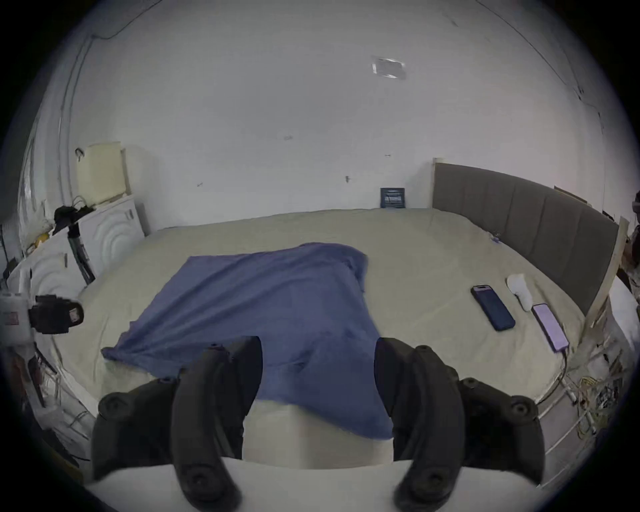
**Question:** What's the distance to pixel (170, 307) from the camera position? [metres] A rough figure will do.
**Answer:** approximately 0.36 metres

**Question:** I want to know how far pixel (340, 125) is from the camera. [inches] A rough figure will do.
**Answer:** approximately 38 inches

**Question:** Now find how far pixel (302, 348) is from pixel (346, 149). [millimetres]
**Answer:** approximately 1137 millimetres

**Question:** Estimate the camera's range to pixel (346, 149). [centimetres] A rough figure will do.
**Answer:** approximately 106 centimetres

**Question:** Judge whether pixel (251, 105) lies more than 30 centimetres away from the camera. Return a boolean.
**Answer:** true

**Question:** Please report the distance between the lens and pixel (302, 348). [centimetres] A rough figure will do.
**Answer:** approximately 29 centimetres

